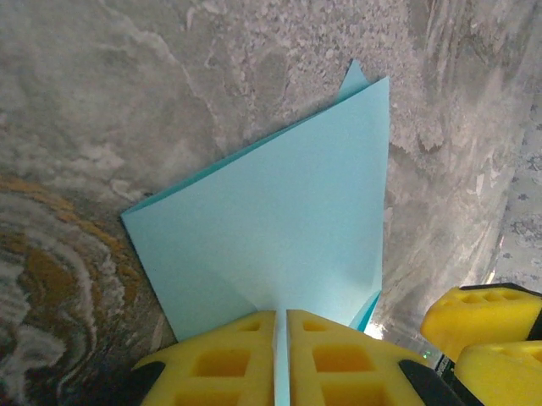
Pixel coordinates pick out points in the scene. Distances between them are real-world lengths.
(1) Judging from the image, how far is the spot at (163, 255) from the spot at (201, 110)?
Solution: 2.9 cm
(2) Could you estimate how far the spot at (507, 310) is from the camera?
Solution: 16.9 cm
(3) What's the distance to the spot at (163, 255) from the camera position?
Solution: 6.3 cm
(4) Which one is deeper in the image, the spot at (471, 100) or the spot at (483, 345)?
Solution: the spot at (471, 100)
